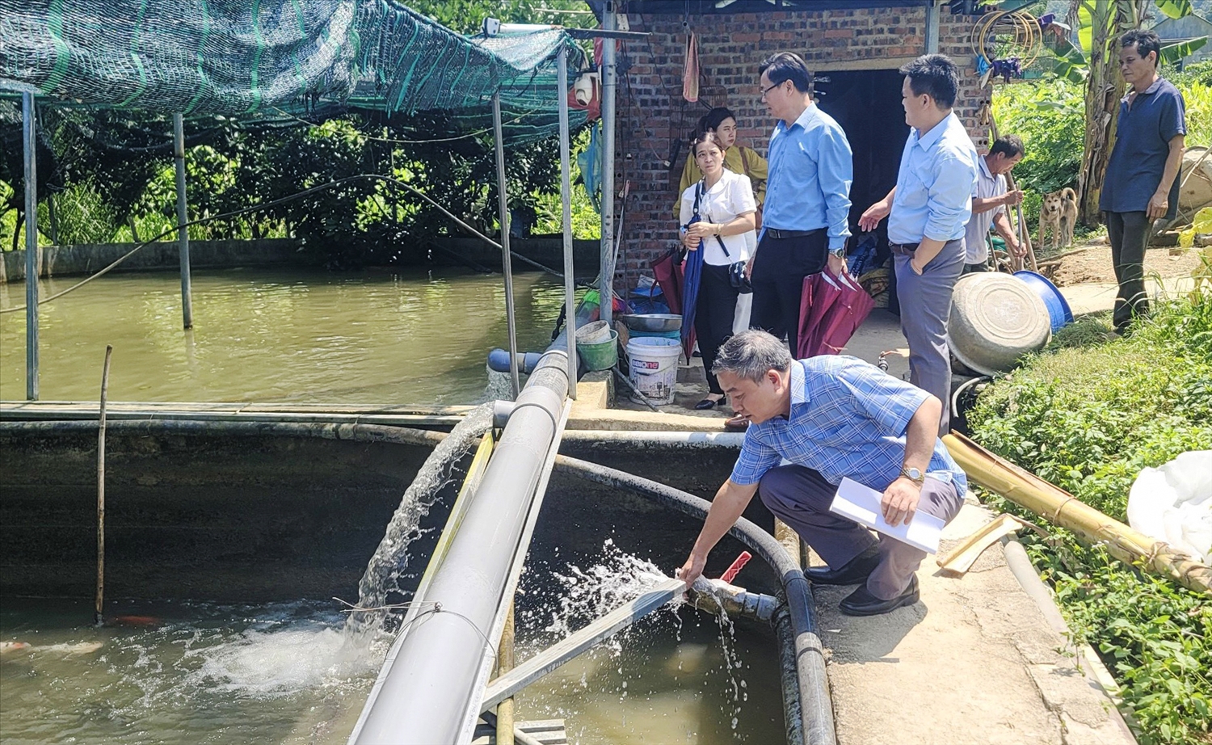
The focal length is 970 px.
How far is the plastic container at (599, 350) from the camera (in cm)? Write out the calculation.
Opposite edges: (597, 322), (597, 371)
True size ≈ 32.4 cm
Apparent size = 371 - 322 = 49 px
Depth = focal length × true size / apparent size = 970 × 32.4 / 49 = 641.4 cm
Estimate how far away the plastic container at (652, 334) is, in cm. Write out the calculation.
Opposite edges: (628, 334), (680, 334)
True size ≈ 37.7 cm
Apparent size = 680 - 628 = 52 px
Depth = focal length × true size / apparent size = 970 × 37.7 / 52 = 703.2 cm
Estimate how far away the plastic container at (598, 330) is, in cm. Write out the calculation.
Opposite edges: (575, 340), (617, 333)
True size ≈ 27.9 cm
Apparent size = √((617 - 575)² + (340 - 333)²) = 43 px
Depth = focal length × true size / apparent size = 970 × 27.9 / 43 = 629.4 cm
